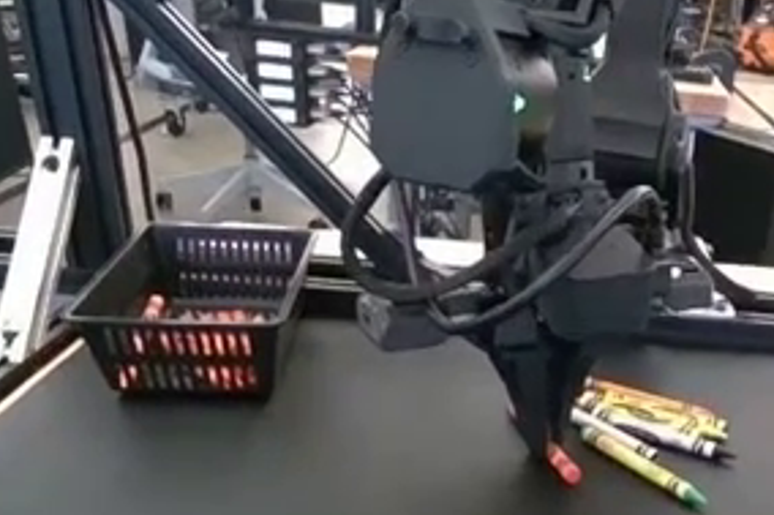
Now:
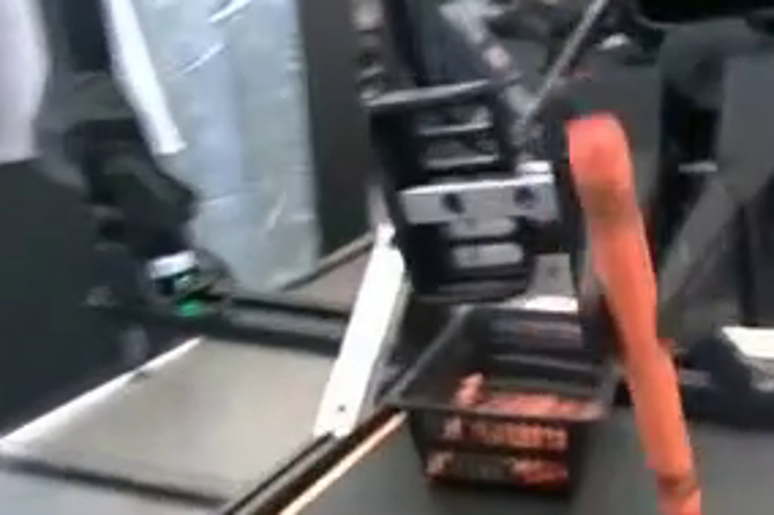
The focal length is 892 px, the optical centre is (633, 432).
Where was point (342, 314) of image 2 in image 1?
[3, 240]
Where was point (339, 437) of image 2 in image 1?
[14, 362]
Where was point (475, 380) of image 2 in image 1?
[157, 300]
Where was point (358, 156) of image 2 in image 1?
[1, 76]
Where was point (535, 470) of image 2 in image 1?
[226, 377]
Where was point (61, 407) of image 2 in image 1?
out of view
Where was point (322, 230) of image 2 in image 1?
out of view
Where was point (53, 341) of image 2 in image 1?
out of view
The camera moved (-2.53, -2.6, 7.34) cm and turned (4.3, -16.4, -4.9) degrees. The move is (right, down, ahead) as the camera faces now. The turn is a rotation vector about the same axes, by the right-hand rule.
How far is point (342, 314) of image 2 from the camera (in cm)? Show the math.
In image 1: (3, 240)
Lens distortion: too large to triangulate
Depth by eye ≈ 68.5 cm
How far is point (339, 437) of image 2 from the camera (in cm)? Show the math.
In image 1: (14, 362)
Lens distortion: too large to triangulate
Depth by eye ≈ 53.1 cm
